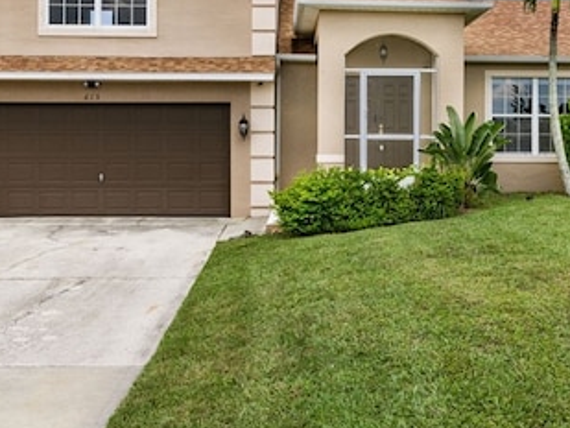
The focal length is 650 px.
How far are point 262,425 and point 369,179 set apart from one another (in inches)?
261

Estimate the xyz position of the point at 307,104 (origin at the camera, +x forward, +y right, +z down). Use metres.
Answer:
(13.69, 0.48, -2.35)

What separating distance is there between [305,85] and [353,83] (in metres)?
1.04

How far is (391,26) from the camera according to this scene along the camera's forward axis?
1183 cm

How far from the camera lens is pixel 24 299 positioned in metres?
7.35

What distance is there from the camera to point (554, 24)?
11689 mm

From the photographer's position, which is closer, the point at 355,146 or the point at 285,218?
the point at 285,218

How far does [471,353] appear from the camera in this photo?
14.8 ft

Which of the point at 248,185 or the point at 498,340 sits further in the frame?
the point at 248,185

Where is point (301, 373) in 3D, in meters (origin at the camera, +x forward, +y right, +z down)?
(4.63, 0.13, 1.09)

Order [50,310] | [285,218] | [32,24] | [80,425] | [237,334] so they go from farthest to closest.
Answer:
1. [32,24]
2. [285,218]
3. [50,310]
4. [237,334]
5. [80,425]

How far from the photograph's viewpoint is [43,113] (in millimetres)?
13287

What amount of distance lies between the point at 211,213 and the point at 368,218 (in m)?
4.32

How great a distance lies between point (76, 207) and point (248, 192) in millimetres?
3444

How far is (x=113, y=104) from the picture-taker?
43.3 ft

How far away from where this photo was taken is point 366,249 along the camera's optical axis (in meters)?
7.95

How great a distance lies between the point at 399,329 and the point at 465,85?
10.1m

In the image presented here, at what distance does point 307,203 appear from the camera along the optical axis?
9812mm

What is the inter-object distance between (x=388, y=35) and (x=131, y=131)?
5474 mm

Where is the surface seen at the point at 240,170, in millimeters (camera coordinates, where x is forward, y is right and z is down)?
(13157, -869, -892)

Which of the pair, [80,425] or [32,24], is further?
[32,24]

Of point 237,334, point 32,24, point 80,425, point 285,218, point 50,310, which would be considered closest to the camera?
point 80,425
